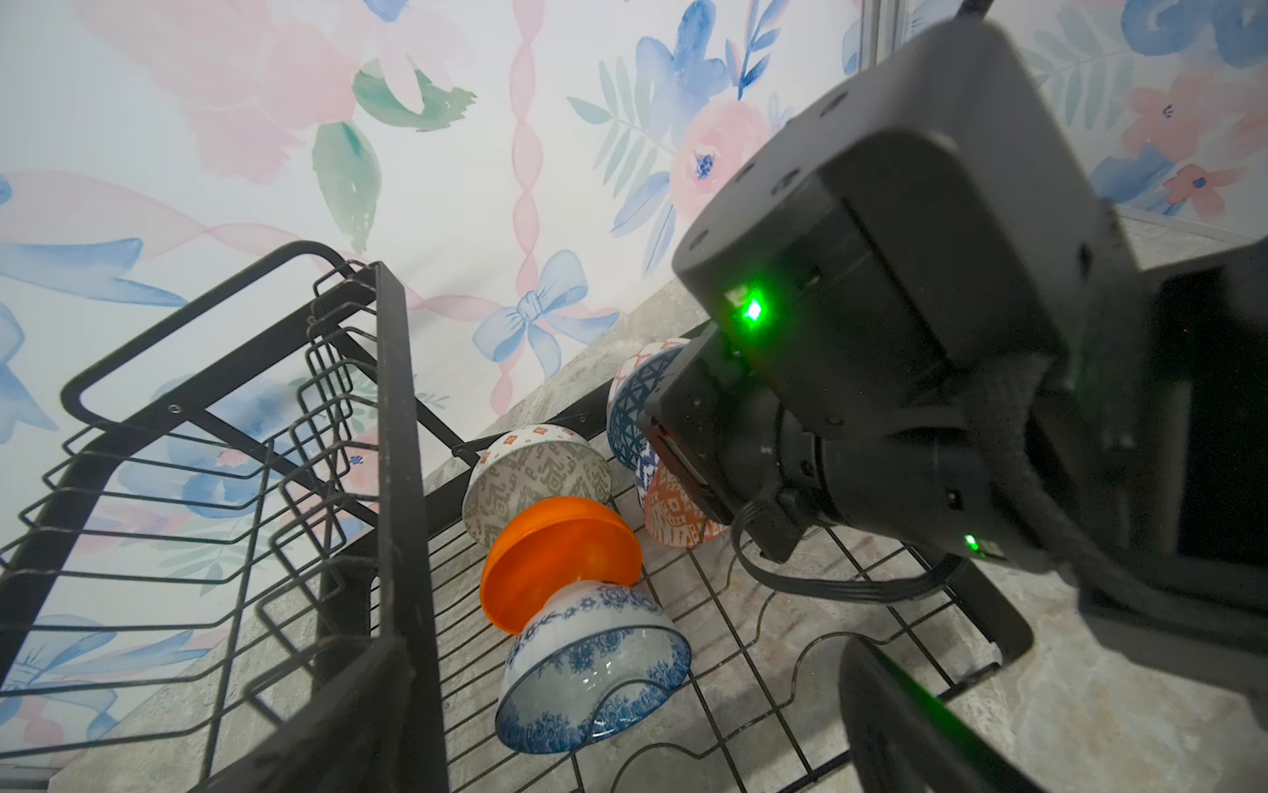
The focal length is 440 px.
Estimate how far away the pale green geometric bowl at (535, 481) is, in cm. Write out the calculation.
True size ~ 10.1 cm
Edges: (464, 502), (600, 455)
Size in pixels = sqrt((600 - 464)**2 + (502 - 455)**2) = 144 px
Depth = focal length * true size / size in pixels = 440 * 10.1 / 144 = 30.9 cm
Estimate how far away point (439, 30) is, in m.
0.337
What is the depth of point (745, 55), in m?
0.472
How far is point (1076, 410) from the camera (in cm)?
8.2
